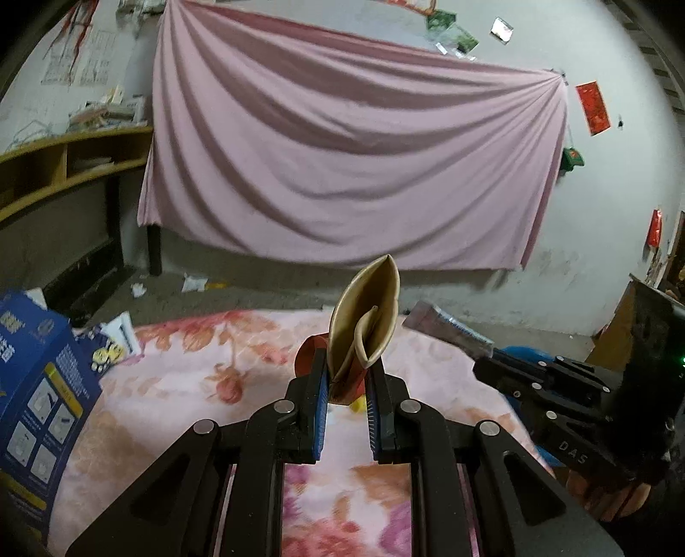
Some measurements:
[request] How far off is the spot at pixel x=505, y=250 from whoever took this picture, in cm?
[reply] 108.2 centimetres
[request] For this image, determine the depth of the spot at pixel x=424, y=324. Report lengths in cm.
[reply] 15.6 centimetres
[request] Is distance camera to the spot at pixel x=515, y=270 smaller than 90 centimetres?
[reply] no
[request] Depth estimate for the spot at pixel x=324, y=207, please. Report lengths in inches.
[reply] 37.7 inches
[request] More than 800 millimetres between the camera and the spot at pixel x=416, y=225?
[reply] yes
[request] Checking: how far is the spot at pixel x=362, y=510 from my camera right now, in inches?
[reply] 4.9 inches
